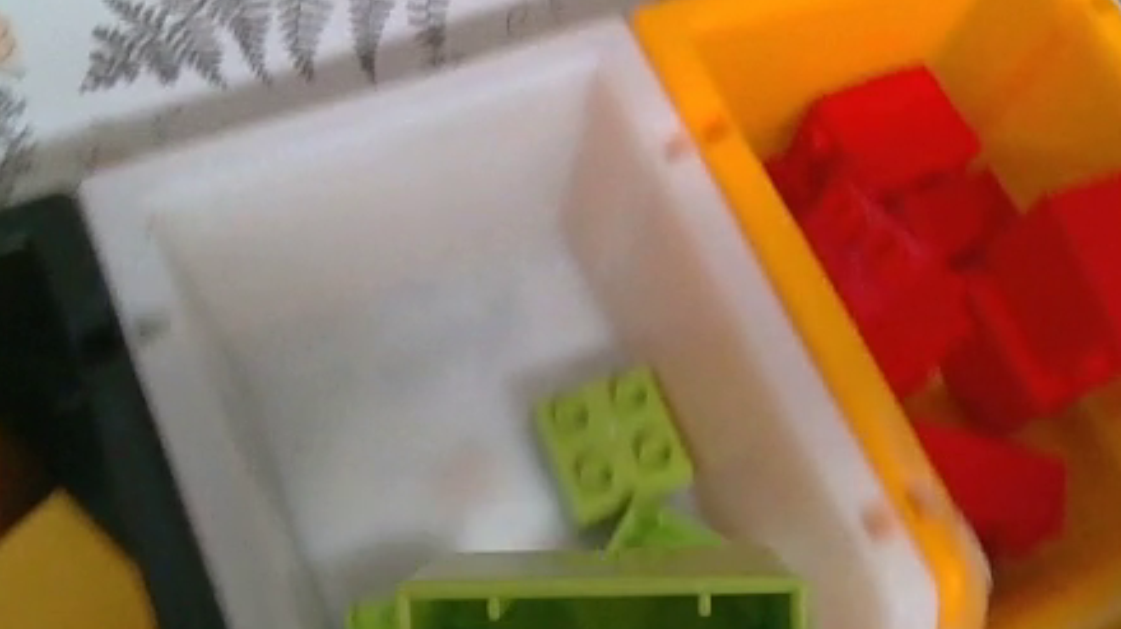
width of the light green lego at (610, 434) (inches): 1.3
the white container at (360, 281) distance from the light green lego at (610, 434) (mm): 77
